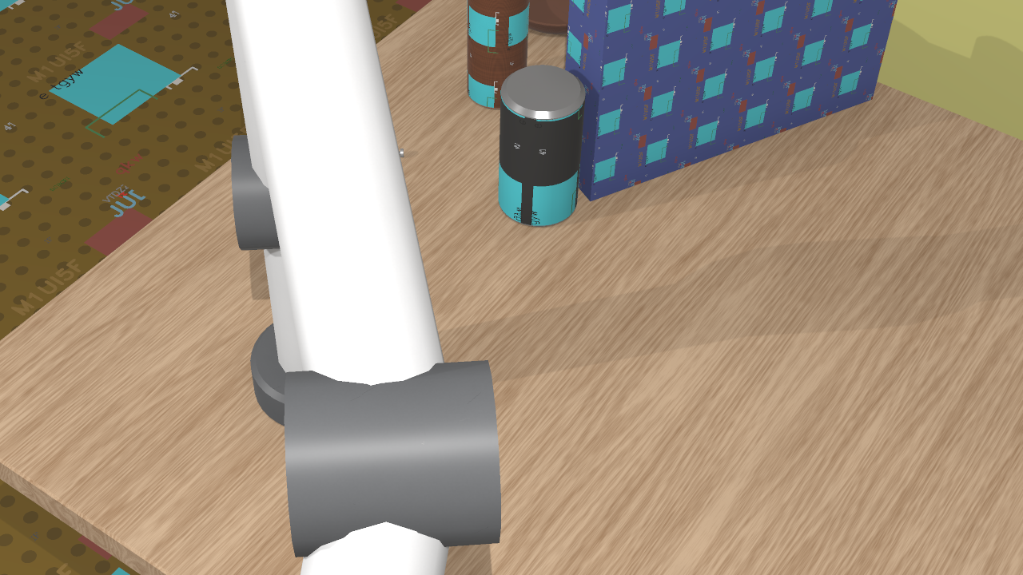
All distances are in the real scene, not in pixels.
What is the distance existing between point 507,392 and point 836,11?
1.427 feet

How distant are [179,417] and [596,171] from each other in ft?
1.287

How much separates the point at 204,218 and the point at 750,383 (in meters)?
0.463

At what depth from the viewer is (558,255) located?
3.946ft

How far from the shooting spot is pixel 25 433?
1.064 metres

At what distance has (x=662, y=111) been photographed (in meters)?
1.215

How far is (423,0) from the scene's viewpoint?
2644 mm

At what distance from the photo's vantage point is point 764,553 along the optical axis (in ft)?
3.309

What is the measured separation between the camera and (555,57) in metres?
1.382

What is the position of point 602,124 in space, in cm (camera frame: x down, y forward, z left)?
(-13.0, 118.9, -7.3)

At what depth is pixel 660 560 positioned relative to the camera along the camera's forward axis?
100.3 cm

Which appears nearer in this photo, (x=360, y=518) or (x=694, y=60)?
(x=360, y=518)

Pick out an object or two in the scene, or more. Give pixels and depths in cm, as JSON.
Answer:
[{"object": "can", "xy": [540, 144], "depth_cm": 115.6}]

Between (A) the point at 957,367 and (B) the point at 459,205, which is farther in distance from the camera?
(B) the point at 459,205

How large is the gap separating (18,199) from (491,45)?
48.58 inches

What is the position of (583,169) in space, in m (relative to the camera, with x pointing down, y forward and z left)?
(-0.098, 1.236, -0.060)

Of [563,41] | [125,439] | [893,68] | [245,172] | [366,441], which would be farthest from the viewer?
[893,68]

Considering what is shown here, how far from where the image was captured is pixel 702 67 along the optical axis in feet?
3.948
